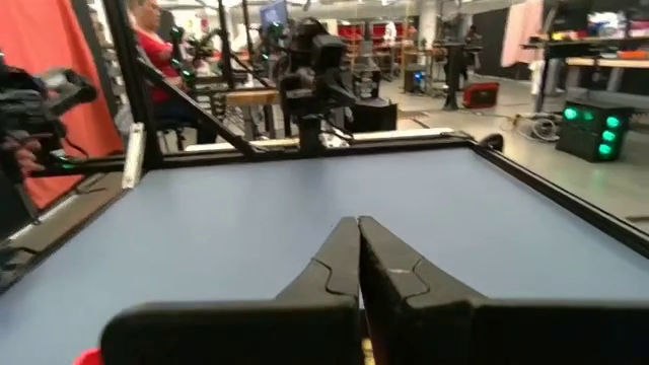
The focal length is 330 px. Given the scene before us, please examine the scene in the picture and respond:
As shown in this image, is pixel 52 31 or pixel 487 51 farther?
pixel 487 51

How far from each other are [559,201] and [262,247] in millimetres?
436

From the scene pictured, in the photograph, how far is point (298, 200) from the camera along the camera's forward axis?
1.815 ft

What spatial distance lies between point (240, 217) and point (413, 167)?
35.5 cm

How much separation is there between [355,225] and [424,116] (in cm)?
493.4

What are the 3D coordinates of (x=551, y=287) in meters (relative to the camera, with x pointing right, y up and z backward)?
(0.229, -0.105, -0.328)

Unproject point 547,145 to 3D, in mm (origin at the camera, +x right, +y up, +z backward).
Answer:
(2292, 376, -3353)

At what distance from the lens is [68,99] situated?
2.535ft

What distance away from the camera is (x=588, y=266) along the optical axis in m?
0.35

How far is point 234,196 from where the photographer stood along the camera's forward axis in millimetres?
588

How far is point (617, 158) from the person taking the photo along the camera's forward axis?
2905 mm

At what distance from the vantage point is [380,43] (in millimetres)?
5178

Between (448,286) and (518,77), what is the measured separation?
6.59 metres

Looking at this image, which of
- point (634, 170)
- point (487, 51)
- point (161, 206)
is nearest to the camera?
point (161, 206)

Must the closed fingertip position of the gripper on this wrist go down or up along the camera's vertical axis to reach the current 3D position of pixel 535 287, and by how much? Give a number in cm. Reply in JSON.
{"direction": "down", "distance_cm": 8.7}

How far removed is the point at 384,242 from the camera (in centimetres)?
8.4

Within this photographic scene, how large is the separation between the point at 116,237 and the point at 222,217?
0.491ft

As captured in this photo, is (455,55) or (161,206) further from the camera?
(455,55)

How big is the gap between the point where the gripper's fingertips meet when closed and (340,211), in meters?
0.40

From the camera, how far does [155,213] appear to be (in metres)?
0.54

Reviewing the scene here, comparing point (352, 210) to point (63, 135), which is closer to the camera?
point (352, 210)

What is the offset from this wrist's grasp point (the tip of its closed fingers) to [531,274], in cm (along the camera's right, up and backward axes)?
(21.1, -7.9, -23.8)

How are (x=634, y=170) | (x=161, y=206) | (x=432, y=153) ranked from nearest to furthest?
(x=161, y=206)
(x=432, y=153)
(x=634, y=170)

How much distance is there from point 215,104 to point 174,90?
140.5 cm

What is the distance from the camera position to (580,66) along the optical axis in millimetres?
3271

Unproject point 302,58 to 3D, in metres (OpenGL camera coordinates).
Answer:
(-0.036, 0.226, -0.603)

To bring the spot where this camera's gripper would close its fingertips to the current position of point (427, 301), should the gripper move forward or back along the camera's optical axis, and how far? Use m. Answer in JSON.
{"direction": "back", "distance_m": 0.052}
